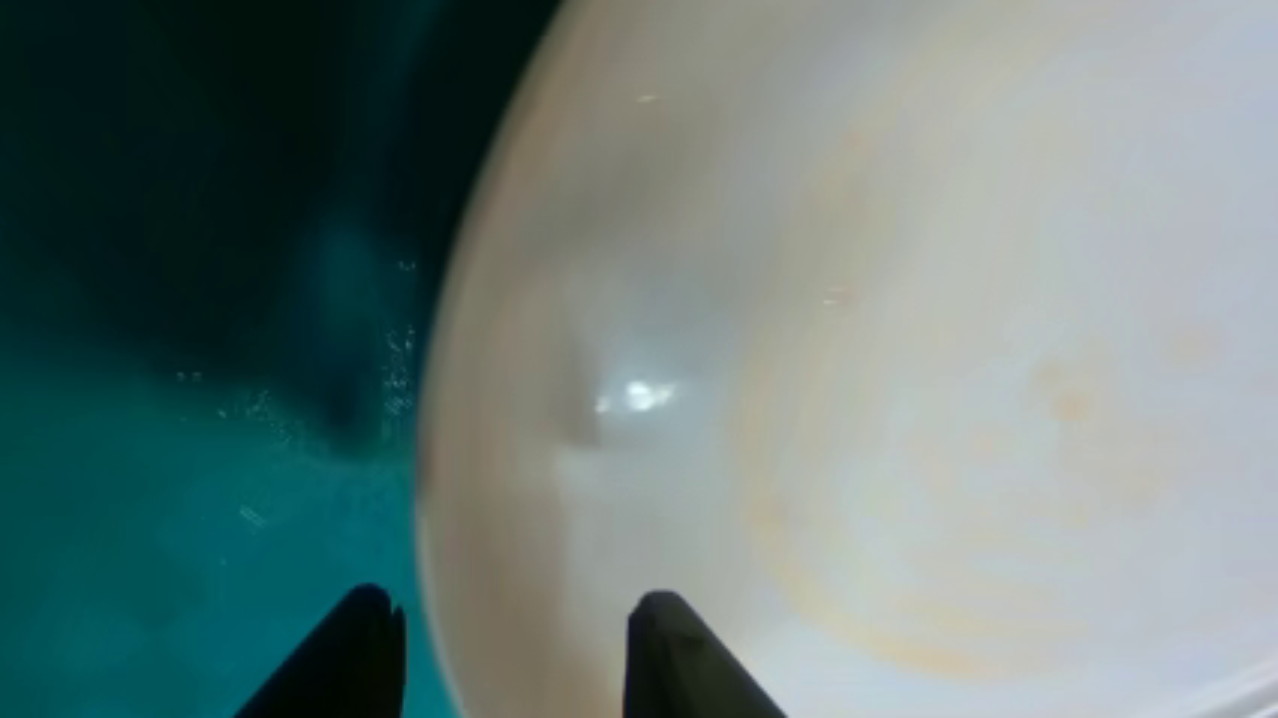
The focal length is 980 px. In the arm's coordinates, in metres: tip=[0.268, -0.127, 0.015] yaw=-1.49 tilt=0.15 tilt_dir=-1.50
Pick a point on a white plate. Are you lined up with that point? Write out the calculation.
White plate: pixel (996, 289)
Going straight down, the gripper lands at: (483, 522)
Gap right in the image ~ 0.061 m
Gap up in the image ~ 0.022 m
Image right, in the arm's axes = (cos(yaw), sin(yaw)) = (cos(-1.49), sin(-1.49)) = (0.081, -0.997)
Image up, in the arm's axes = (-sin(yaw), cos(yaw)) = (0.997, 0.081)
Move = gap right * image right + gap up * image up = 0.061 * (0.081, -0.997) + 0.022 * (0.997, 0.081) = (0.027, -0.059) m
Target = tip + move = (0.268, -0.127) + (0.027, -0.059) = (0.295, -0.186) m
Length of the move = sqrt(0.027**2 + (-0.059)**2) = 0.065 m
Lined up (within 0.02 m)? 0.065 >= 0.02, so no
